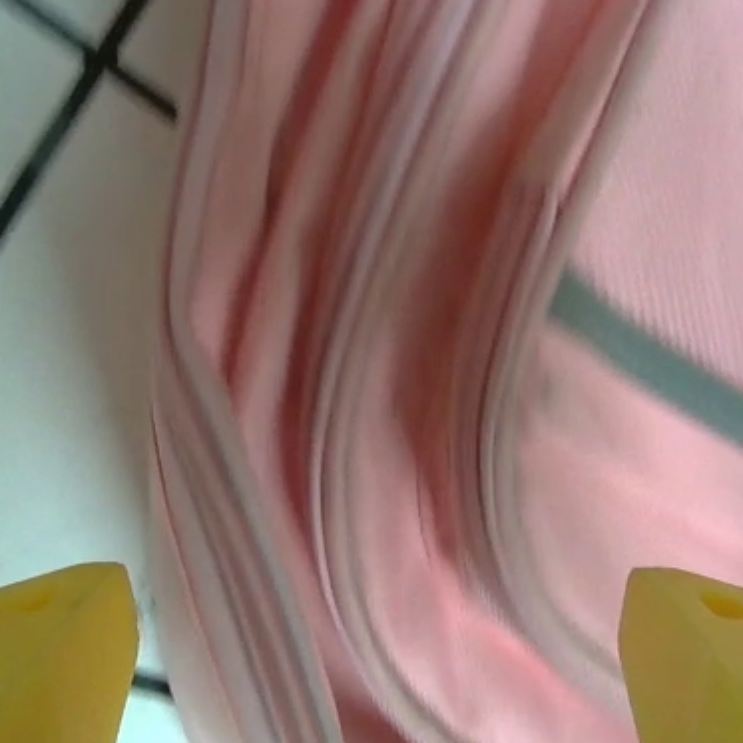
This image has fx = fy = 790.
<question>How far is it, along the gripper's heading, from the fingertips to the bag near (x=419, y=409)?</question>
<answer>5.2 centimeters</answer>
